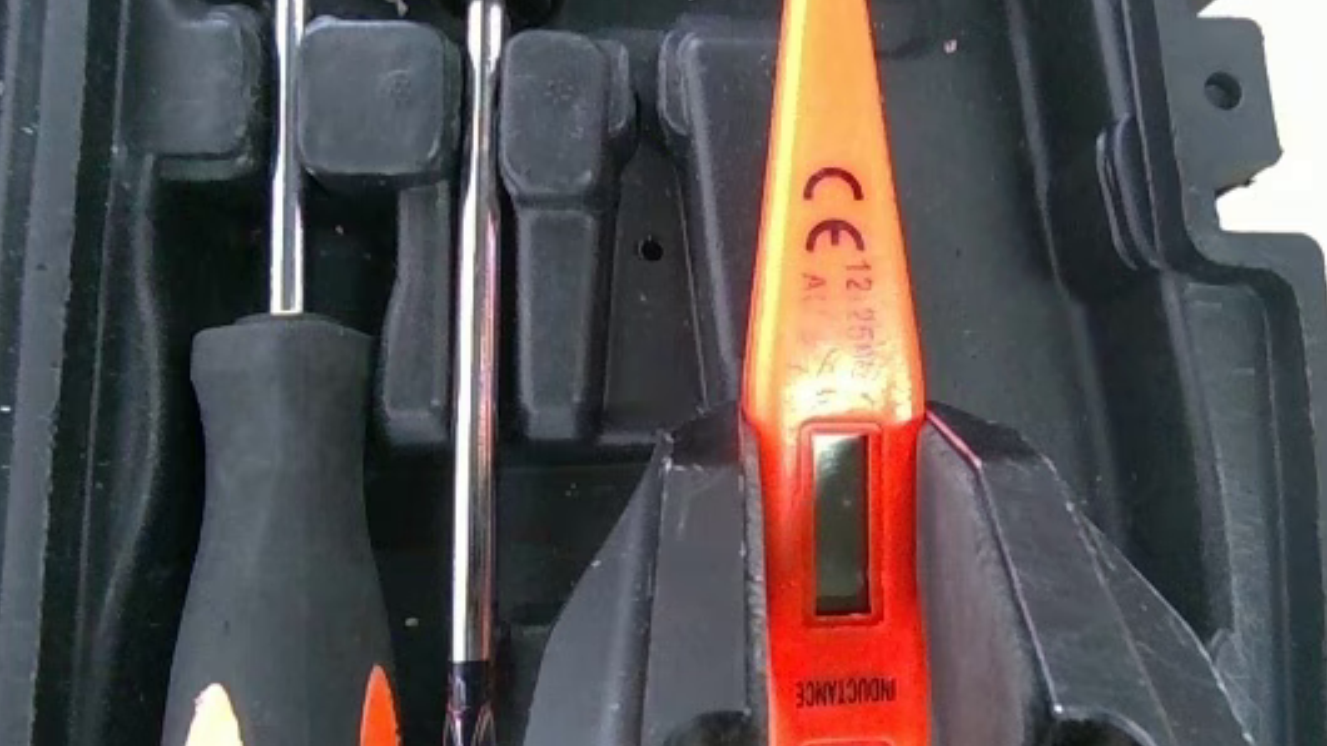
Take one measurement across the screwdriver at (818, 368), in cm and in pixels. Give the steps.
Physical span ≈ 1.6 cm
Edge pixels: (746, 370), (919, 367)
Span in the image = √((919 − 746)² + (370 − 367)²) = 173 px
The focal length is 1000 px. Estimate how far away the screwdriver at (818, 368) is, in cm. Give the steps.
Depth = focal length × physical span / span in the image = 1000 × 1.6 / 173 = 9.2 cm
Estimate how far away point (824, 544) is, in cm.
9.1
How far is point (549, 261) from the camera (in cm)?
11.6
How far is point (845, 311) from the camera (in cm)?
9.2
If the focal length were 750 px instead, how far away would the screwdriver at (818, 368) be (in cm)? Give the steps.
Depth = focal length × physical span / span in the image = 750 × 1.6 / 173 = 6.9 cm
